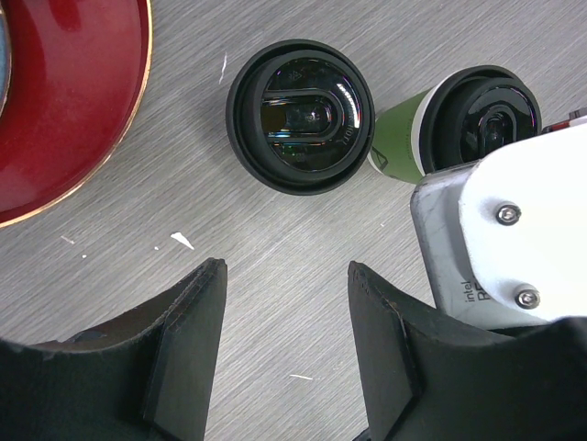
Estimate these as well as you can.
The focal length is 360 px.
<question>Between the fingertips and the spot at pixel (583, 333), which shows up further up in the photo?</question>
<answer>The fingertips.</answer>
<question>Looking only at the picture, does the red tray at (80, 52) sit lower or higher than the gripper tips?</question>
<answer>Higher.</answer>
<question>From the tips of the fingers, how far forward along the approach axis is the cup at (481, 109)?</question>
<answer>110 mm.</answer>
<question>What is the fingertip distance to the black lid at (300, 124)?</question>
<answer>88 mm.</answer>
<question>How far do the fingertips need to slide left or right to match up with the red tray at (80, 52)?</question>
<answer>156 mm left.</answer>
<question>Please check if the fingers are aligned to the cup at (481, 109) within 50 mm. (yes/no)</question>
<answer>No.</answer>
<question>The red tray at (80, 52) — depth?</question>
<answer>267 mm.</answer>
